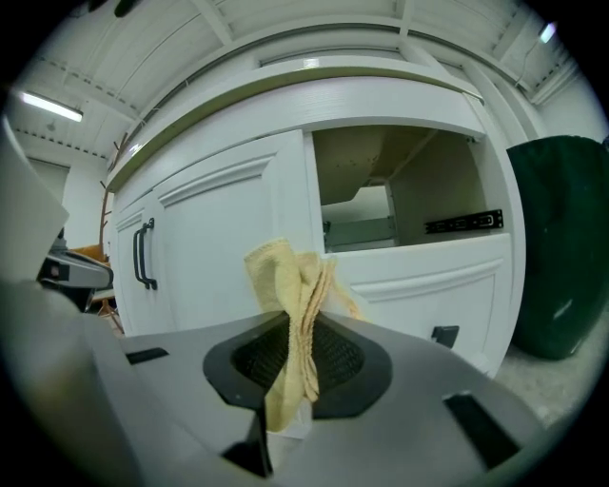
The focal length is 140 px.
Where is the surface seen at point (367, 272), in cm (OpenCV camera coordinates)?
(6.1, 3.0, 12.9)

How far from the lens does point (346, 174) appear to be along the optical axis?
11.13 inches

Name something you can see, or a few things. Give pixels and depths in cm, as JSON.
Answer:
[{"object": "cloth", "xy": [296, 314], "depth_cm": 9.5}, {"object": "cabinet", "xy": [229, 229], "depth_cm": 15.7}]

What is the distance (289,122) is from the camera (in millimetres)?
144

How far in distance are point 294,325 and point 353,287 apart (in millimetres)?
68

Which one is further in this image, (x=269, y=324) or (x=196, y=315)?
(x=196, y=315)

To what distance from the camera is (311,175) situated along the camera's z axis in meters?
0.142

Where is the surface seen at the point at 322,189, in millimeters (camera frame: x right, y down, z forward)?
(46, -132, 354)

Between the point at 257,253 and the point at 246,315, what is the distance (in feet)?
0.293

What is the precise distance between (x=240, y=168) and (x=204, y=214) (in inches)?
3.02

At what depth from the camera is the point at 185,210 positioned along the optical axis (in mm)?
173

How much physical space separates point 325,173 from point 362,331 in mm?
275

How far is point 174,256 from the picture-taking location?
175 millimetres

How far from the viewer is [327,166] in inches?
9.71

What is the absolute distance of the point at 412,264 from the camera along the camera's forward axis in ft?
0.401

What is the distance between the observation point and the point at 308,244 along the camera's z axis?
0.455 ft

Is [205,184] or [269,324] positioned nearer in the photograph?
[269,324]

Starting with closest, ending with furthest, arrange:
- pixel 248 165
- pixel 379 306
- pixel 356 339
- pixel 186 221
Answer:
pixel 356 339
pixel 379 306
pixel 248 165
pixel 186 221
